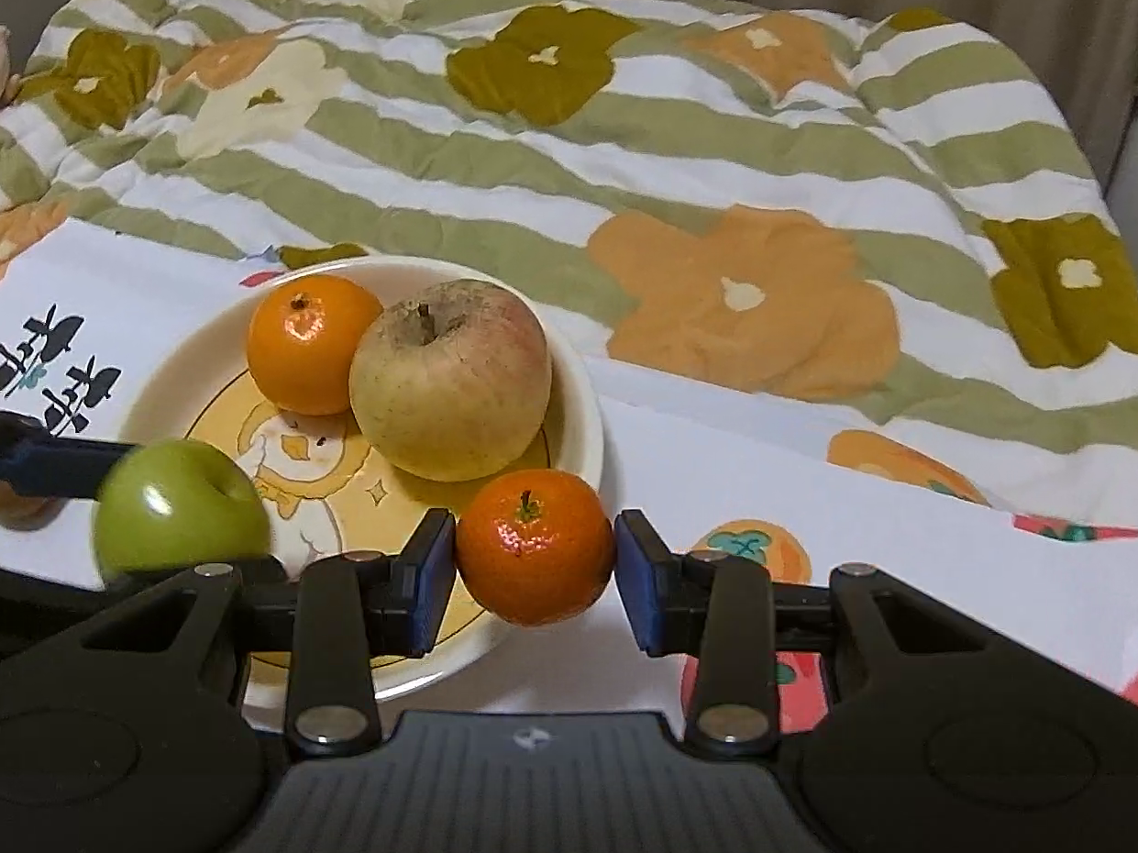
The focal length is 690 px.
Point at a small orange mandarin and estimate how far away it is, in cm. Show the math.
Pixel: (307, 326)
Edge pixels: (284, 409), (329, 275)
Size in pixels = √((329 − 284)² + (409 − 275)²) = 141 px
Real size ≈ 5.7 cm
Depth = focal length × real size ÷ size in pixels = 690 × 5.7 ÷ 141 = 27.9 cm
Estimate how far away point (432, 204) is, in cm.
69.4
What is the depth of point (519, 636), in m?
0.221
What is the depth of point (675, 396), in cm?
30.3
